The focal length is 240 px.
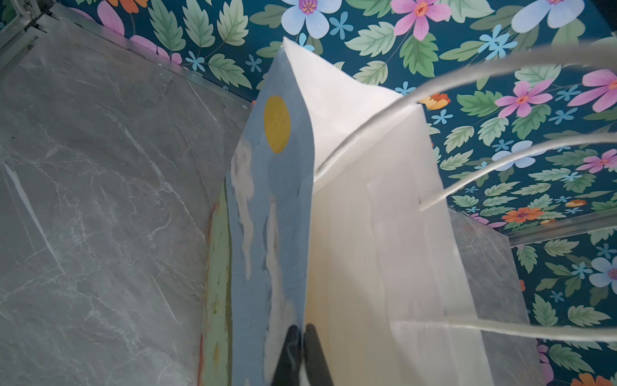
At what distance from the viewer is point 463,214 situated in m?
0.687

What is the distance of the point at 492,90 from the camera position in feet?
1.314

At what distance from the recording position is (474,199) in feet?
2.120

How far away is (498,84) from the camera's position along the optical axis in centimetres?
39.1

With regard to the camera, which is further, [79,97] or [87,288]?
[79,97]

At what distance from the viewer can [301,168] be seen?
0.112 metres

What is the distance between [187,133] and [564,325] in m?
0.977

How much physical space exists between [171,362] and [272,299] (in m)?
0.241

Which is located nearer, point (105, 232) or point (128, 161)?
point (105, 232)

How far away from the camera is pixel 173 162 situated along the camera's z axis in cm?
34.3

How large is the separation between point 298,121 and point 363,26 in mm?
303

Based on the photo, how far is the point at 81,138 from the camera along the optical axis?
30.0 cm

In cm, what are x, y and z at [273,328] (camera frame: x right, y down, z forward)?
(-1.6, 5.8, 10.7)

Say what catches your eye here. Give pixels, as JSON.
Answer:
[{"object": "paper bag", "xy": [364, 244]}]

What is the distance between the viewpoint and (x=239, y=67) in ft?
1.364

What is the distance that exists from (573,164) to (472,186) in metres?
0.175

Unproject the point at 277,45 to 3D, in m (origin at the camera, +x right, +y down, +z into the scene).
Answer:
(-0.050, -0.214, 0.380)

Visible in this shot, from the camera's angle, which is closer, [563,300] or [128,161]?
[128,161]
